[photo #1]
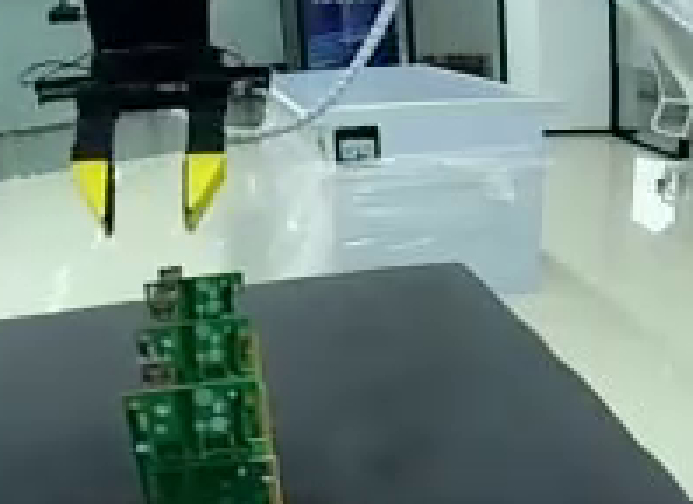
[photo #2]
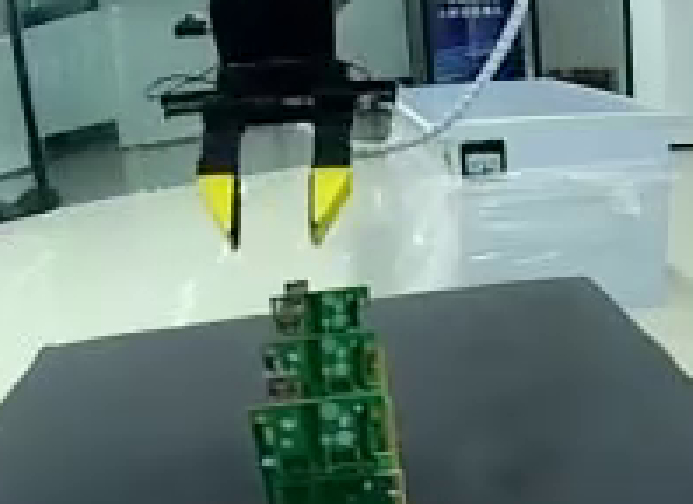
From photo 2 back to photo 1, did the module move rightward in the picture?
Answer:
No
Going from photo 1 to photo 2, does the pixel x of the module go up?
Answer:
Yes
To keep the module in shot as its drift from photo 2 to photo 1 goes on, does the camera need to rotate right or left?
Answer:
Left
